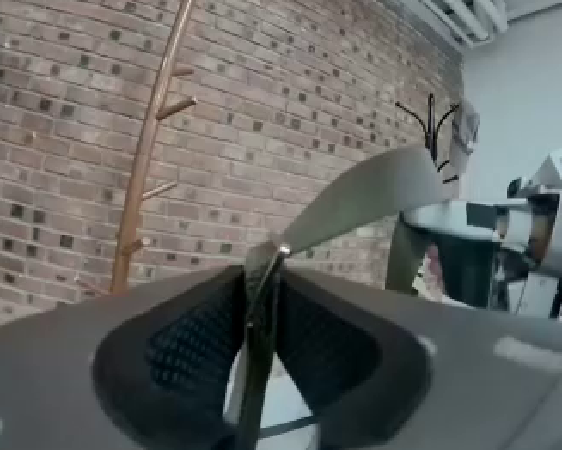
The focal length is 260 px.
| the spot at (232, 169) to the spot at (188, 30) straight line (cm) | 54.0 |
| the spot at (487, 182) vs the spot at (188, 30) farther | spot at (487, 182) |
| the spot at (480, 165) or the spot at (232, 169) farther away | spot at (480, 165) |
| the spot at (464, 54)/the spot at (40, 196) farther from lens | spot at (464, 54) |
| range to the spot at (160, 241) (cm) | 83.7 |
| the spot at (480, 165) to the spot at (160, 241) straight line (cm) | 207.4 |
